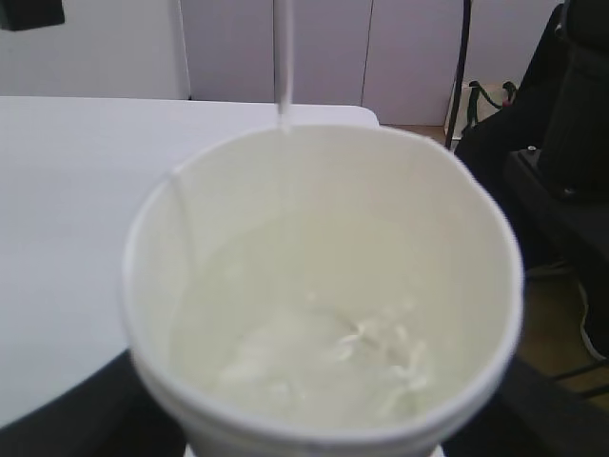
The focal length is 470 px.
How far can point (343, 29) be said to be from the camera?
5.043 ft

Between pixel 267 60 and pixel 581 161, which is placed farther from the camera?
pixel 267 60

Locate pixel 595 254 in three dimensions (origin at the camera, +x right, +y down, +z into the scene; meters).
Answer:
(0.154, 0.022, 0.250)

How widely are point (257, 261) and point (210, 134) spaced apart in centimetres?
35.9

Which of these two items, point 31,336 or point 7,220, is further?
point 7,220

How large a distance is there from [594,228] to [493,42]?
1.511 m

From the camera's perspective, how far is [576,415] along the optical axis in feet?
0.231

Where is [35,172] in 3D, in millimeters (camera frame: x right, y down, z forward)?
(-228, -34, 400)

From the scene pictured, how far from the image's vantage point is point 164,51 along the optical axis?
1.368 m

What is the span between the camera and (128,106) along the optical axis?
20.52 inches

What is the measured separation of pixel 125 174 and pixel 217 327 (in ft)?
1.031

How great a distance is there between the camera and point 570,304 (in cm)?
119.4

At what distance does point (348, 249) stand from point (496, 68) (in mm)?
1708

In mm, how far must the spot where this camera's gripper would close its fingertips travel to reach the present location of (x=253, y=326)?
23

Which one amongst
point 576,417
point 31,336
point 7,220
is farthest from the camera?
point 7,220

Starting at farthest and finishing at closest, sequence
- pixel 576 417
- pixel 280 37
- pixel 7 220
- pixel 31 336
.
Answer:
pixel 280 37 > pixel 7 220 > pixel 31 336 > pixel 576 417

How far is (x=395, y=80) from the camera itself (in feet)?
5.387

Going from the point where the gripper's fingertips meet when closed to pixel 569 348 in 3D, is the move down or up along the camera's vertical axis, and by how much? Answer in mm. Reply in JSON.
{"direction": "down", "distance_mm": 277}

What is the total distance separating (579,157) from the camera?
0.911 feet

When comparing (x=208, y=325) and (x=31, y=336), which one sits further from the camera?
(x=31, y=336)

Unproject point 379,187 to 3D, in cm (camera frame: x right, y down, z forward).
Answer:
(2.0, -0.7, 12.8)

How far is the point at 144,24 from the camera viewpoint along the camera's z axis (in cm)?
121.9

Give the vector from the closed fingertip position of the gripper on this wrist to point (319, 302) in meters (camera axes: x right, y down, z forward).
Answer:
(0.002, -0.009, 0.020)

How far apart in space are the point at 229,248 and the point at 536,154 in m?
0.269

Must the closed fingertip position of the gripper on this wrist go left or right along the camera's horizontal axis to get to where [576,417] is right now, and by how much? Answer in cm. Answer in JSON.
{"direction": "right", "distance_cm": 3.7}

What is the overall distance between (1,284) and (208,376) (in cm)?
24.2

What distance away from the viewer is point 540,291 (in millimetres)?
1226
